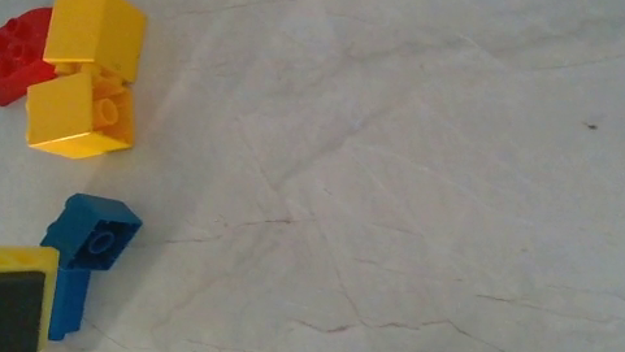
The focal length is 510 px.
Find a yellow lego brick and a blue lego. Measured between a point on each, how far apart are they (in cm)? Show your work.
Yellow lego brick: at (98, 27), depth ≈ 24.6 cm
Blue lego: at (95, 226), depth ≈ 23.2 cm
Difference in the image plane ≈ 9.6 cm
Depth difference = 24.6 − 23.2 = 1.4 cm
Distance = √(difference in the image plane² + depth difference²) = √(9.6² + 1.4²) = 9.7 cm
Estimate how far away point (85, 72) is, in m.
0.244
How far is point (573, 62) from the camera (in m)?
0.210
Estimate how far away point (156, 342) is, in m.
0.248
